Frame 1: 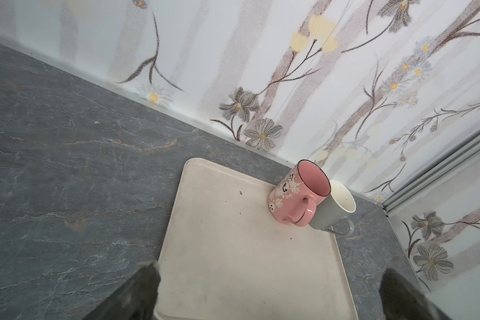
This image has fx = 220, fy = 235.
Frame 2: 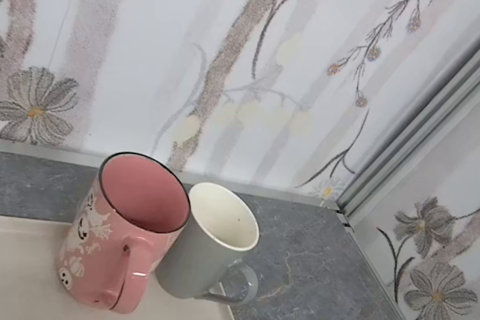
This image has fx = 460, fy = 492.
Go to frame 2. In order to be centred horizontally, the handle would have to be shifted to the right.
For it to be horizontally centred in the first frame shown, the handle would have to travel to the left.
